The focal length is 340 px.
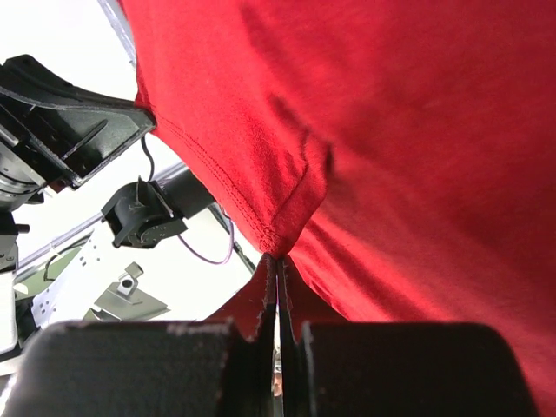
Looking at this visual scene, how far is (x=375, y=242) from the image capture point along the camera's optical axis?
13.0 centimetres

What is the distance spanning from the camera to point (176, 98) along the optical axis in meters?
0.206

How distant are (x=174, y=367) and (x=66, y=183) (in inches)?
11.65

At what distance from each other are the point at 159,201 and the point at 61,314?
23.1 centimetres

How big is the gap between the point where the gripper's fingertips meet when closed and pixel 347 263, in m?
0.035

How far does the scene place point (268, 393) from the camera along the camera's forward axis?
0.215ft

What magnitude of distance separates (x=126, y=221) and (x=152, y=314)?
66.9 cm

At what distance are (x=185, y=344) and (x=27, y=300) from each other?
62.2 centimetres

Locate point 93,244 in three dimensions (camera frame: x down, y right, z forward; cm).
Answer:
(4.6, -26.7, 47.9)

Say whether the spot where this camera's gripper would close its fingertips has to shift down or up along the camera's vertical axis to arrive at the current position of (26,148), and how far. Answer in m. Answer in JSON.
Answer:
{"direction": "up", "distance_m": 0.069}

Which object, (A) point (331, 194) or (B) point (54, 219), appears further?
(B) point (54, 219)

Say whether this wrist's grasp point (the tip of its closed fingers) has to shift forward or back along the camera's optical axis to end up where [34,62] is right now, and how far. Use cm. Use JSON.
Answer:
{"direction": "forward", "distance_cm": 12.0}

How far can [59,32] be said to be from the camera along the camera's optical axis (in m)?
0.539

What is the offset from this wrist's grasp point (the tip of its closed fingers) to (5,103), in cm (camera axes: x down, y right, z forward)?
(-10.0, -20.3, 10.0)

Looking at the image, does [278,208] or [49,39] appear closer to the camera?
[278,208]

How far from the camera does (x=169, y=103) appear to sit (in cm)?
21.8

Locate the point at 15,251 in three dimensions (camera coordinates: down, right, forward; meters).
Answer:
(0.041, -0.278, 0.351)

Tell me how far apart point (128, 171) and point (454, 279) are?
2.619 feet

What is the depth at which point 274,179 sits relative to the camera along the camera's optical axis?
0.149 m

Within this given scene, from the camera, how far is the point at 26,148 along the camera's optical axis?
26.5 centimetres

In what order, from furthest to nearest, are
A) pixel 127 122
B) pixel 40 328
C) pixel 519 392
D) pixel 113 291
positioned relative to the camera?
1. pixel 113 291
2. pixel 40 328
3. pixel 127 122
4. pixel 519 392

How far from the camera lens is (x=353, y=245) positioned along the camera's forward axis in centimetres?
14.7

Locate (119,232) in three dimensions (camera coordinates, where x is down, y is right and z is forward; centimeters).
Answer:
(2.7, -22.0, 45.9)

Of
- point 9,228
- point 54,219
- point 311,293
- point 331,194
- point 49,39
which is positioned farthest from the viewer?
point 54,219

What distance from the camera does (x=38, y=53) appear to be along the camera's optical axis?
1.782 ft

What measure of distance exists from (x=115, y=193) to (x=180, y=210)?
90mm

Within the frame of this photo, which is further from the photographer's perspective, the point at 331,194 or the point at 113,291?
the point at 113,291
